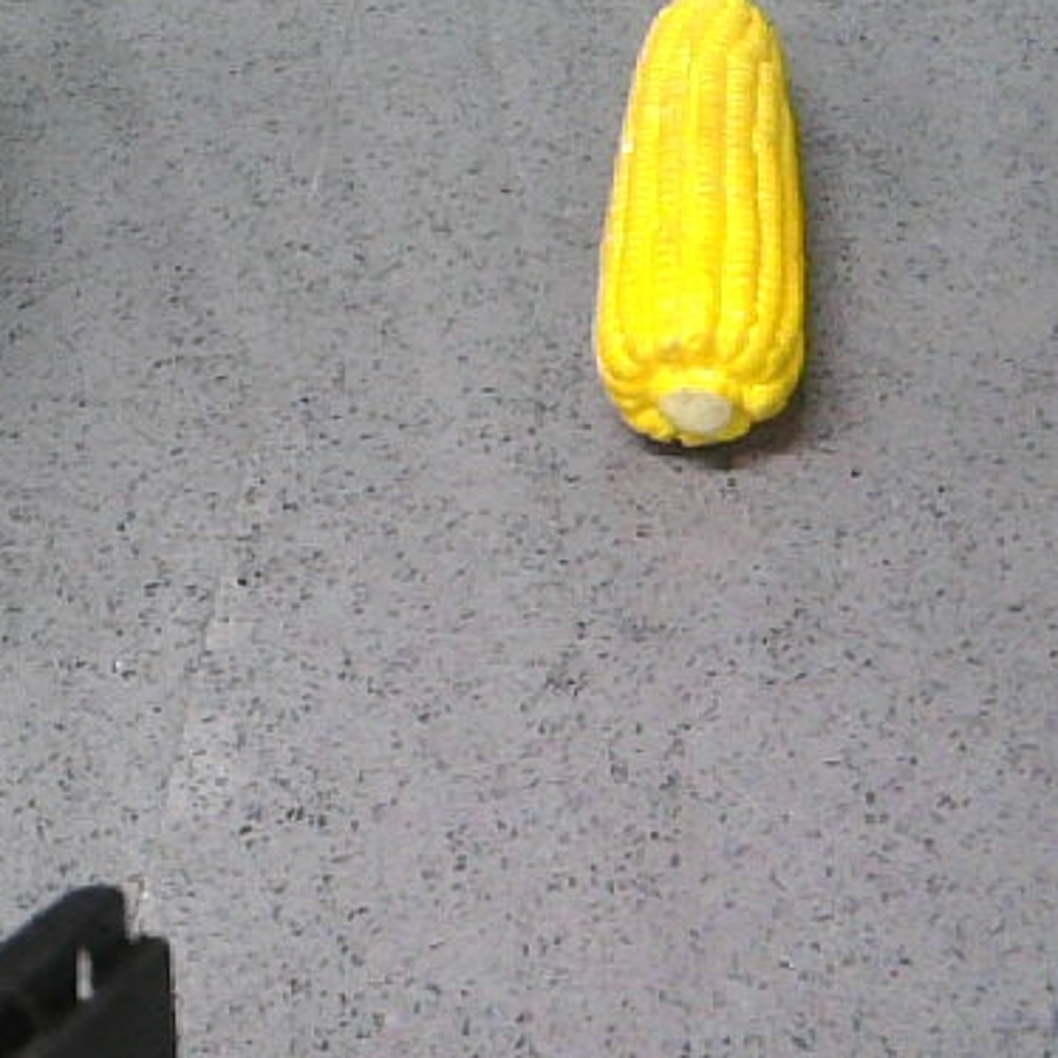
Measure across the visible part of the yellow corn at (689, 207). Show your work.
True size ≈ 4.8 cm
Edge pixels: (609, 207), (801, 207)
Apparent size = 801 - 609 = 192 px
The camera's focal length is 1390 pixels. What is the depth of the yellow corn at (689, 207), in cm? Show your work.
Distance = focal length × true size / apparent size = 1390 × 4.8 / 192 = 34.8 cm
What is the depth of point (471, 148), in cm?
43.4
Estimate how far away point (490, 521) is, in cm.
34.3
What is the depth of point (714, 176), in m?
0.347
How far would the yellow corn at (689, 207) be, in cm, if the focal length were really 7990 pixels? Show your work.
Distance = focal length × true size / apparent size = 7990 × 4.8 / 192 = 199.8 cm
